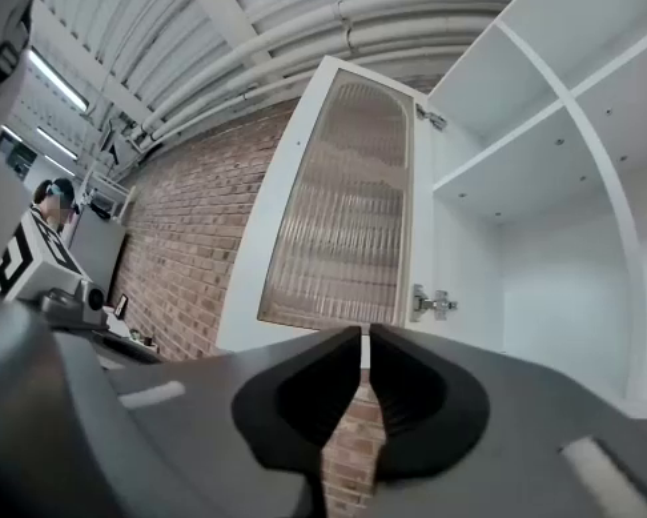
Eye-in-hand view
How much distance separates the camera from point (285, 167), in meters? 0.30
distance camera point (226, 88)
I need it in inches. 43
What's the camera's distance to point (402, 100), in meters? 0.38
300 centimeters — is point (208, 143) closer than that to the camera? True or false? True
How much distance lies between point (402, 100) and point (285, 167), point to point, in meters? 0.36
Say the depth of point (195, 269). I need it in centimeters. 103
